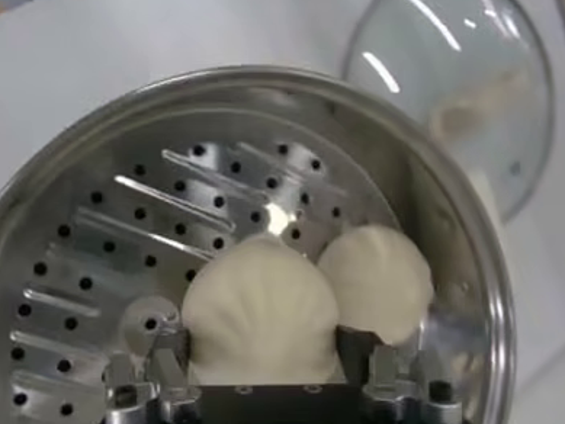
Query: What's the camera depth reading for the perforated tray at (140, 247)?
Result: 0.280 meters
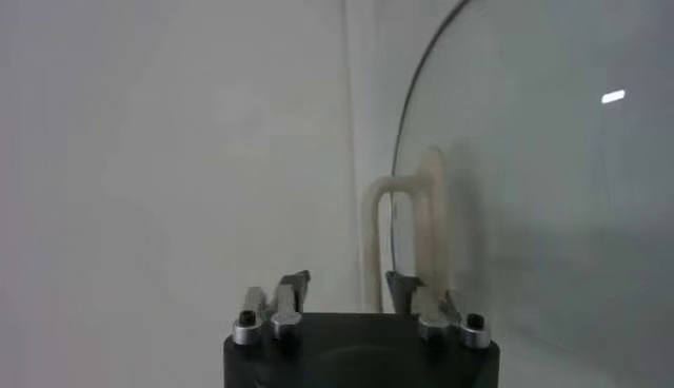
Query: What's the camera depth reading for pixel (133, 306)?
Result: 0.457 meters
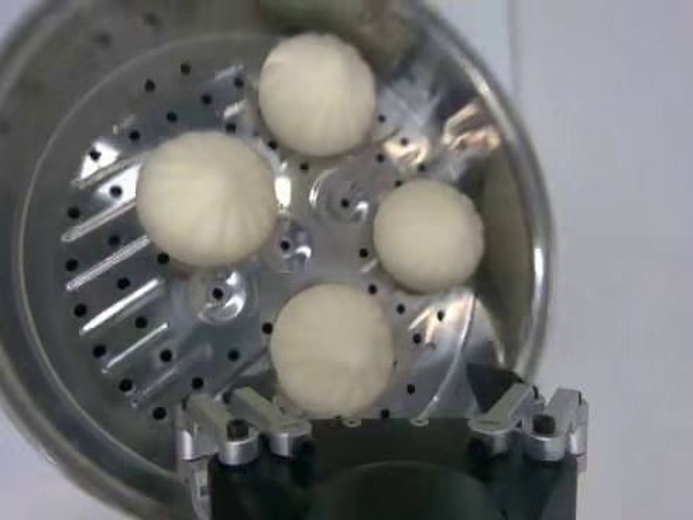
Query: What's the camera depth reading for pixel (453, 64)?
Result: 0.285 meters
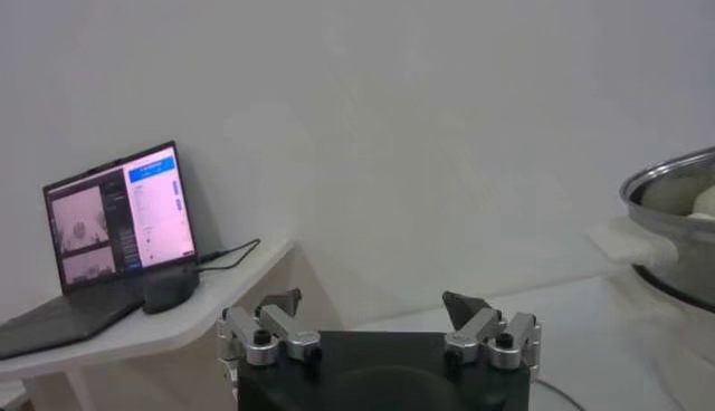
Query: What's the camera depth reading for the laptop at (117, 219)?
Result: 0.756 meters
